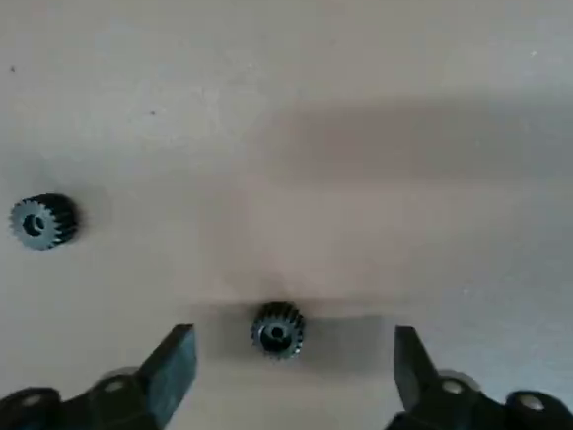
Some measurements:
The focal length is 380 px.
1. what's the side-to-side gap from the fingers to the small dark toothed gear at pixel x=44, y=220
Probably 0.099 m to the left.
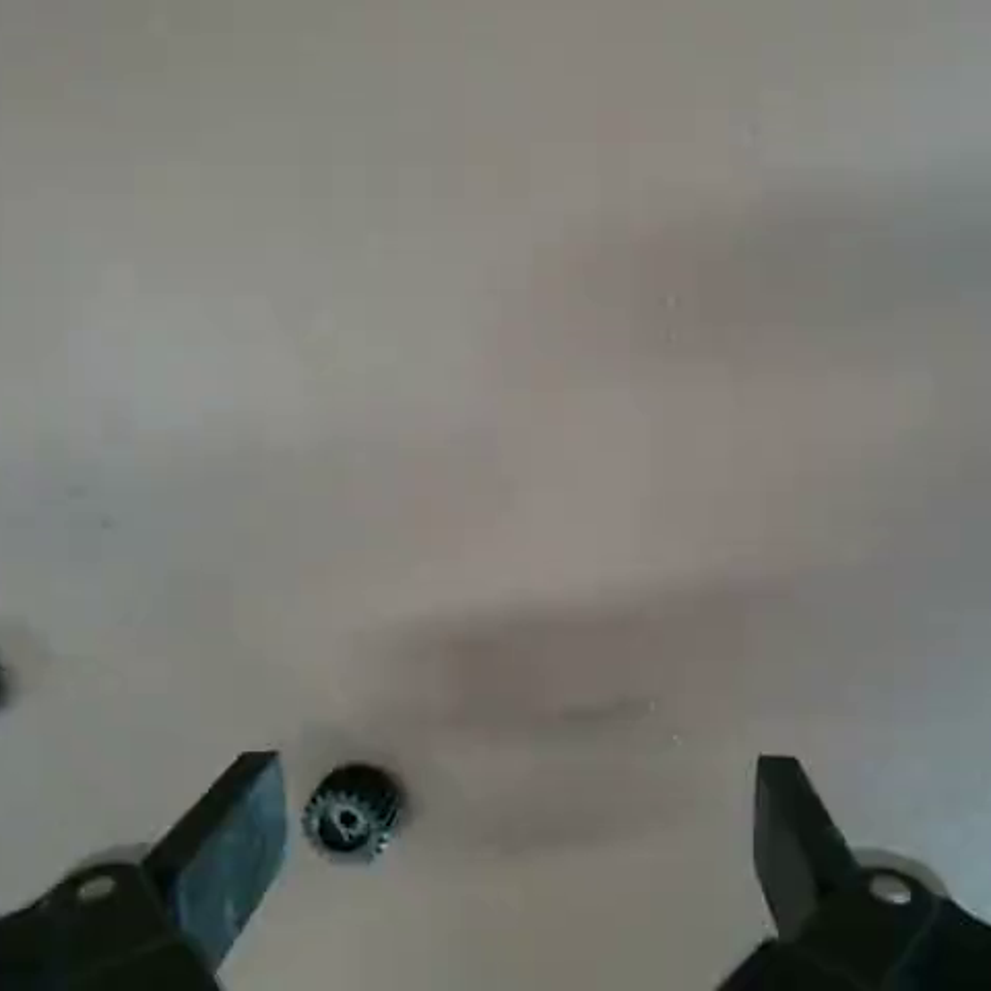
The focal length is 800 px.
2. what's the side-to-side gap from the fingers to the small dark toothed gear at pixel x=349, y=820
Probably 0.046 m to the left.
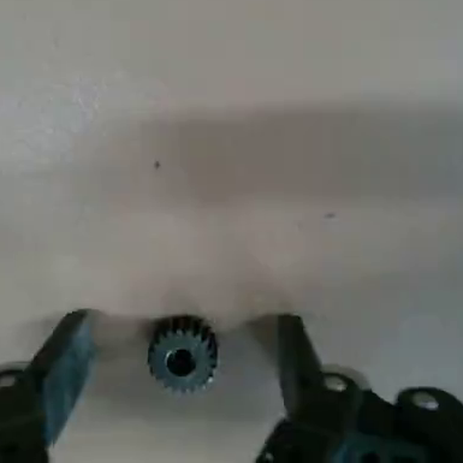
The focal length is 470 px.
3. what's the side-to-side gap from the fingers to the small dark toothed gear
Probably 0.001 m to the right.
